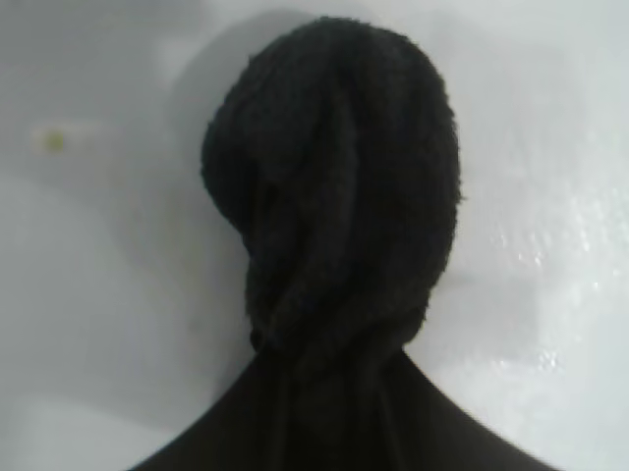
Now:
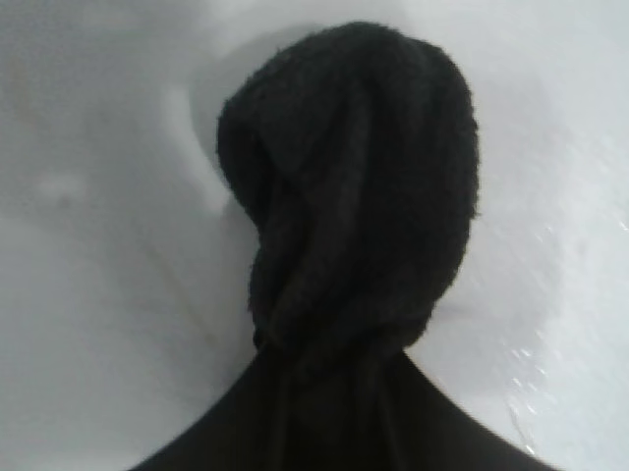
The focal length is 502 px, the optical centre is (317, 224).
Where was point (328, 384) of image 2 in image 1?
moved
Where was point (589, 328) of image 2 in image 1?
out of view
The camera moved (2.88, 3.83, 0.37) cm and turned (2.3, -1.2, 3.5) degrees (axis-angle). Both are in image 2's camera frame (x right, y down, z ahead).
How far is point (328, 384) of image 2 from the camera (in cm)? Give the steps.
In image 1: it moved, so can't triangulate
Depth ≈ 9.1 cm
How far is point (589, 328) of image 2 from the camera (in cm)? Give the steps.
In image 1: out of view, so can't triangulate
Depth ≈ 12.8 cm
